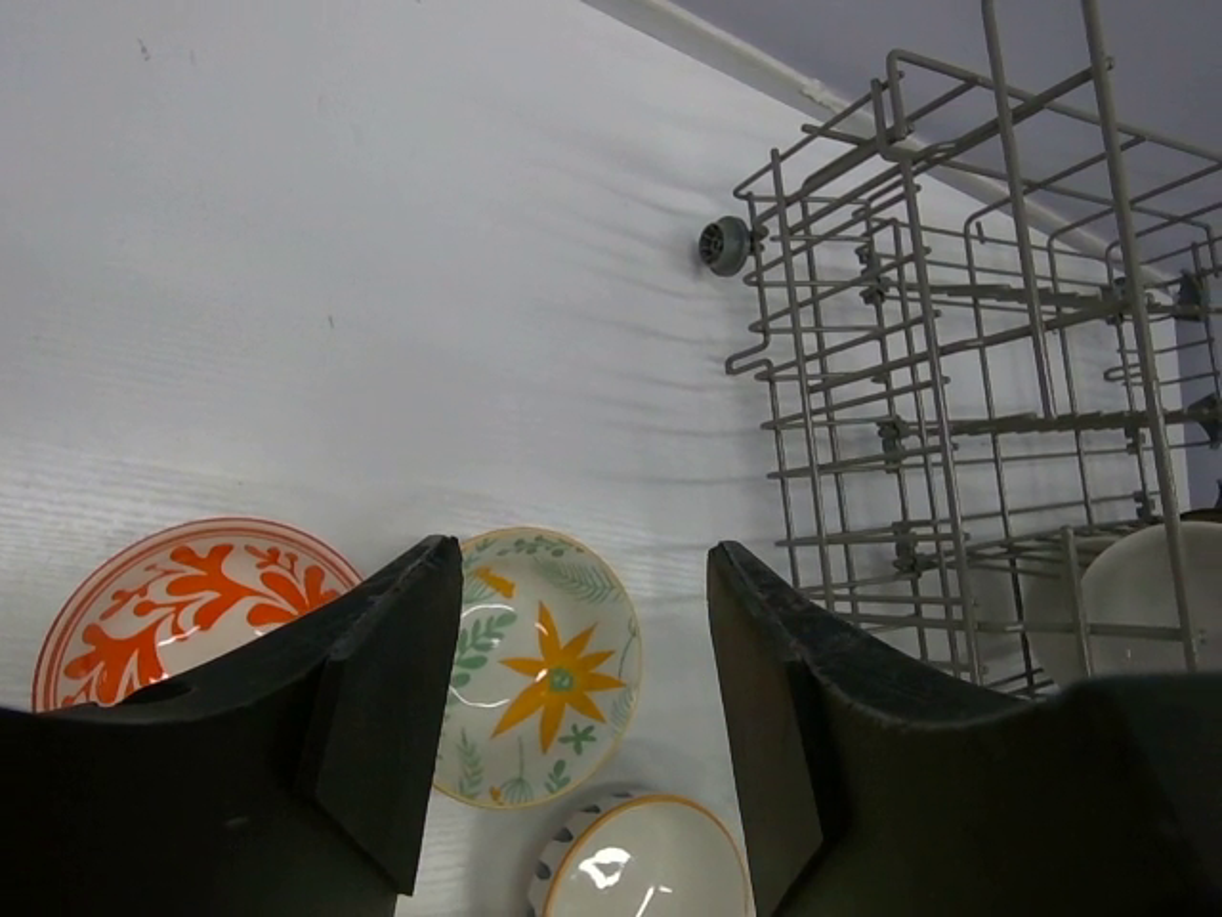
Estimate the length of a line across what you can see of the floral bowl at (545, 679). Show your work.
True size ~ 11.9 cm
Edges: (527, 804), (561, 535)
Apparent size = sqrt((561 - 527)**2 + (804 - 535)**2) = 271 px
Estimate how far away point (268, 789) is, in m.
0.068
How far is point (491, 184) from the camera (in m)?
0.411
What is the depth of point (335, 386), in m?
0.356
